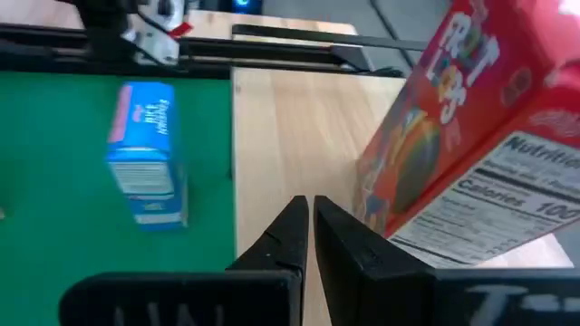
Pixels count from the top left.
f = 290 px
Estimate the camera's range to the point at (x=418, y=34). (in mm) 2329 mm
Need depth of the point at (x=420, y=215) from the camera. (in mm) 105 mm
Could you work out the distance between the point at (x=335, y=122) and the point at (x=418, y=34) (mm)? 2542 mm
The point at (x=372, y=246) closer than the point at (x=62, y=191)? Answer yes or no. yes
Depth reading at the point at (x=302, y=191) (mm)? 173 mm
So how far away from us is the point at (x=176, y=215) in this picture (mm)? 267 mm
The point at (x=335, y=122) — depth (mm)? 211 mm
